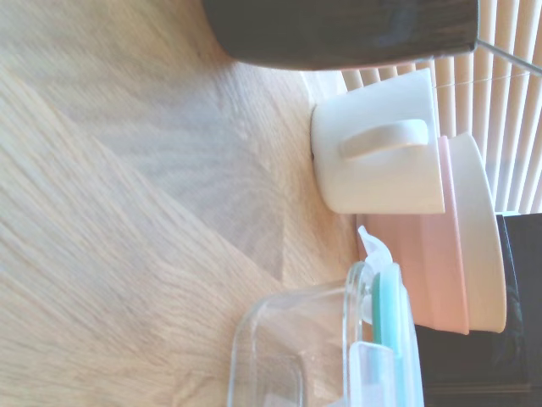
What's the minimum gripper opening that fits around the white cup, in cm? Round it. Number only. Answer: 8
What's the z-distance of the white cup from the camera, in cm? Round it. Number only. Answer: 33
